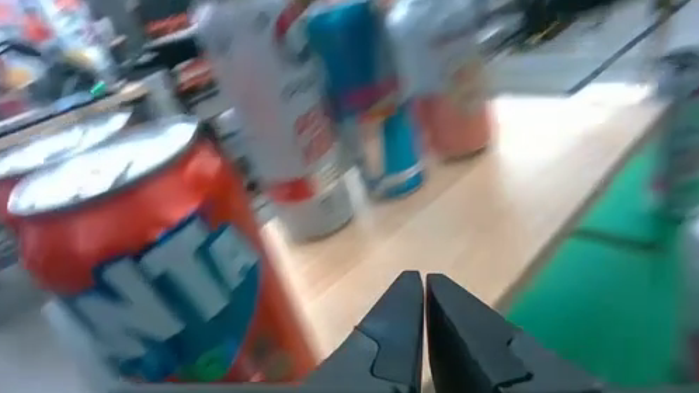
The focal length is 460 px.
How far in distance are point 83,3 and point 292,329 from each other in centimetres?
402.5

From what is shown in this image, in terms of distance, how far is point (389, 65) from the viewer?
0.29 m

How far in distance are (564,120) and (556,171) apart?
0.09m

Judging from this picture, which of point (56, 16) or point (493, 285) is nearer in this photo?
point (493, 285)

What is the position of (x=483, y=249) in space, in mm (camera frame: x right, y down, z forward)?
(75, 29, 249)

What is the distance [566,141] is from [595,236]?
6.73 inches

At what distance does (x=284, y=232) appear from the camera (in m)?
0.32

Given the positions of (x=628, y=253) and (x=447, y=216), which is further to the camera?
(x=628, y=253)

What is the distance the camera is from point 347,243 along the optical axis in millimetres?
293

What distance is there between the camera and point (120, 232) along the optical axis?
0.12m

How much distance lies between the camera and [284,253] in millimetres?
305

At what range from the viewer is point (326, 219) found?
0.983ft

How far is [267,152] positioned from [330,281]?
0.281ft

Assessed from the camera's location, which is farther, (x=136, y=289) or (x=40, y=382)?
(x=40, y=382)

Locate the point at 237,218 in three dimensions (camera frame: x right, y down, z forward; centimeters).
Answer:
(-3.2, 0.6, 13.3)

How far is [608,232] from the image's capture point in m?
0.45

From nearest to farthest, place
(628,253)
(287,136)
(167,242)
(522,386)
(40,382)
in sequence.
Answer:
(522,386) < (167,242) < (287,136) < (628,253) < (40,382)

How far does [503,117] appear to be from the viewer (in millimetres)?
399

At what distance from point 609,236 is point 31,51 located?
11.450 ft

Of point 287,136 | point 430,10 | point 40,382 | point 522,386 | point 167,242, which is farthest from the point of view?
point 40,382

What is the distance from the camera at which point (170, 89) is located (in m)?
3.35

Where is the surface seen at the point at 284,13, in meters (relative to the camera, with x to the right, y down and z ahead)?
(-0.035, -0.100, 0.254)

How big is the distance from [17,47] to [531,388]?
367.9 centimetres
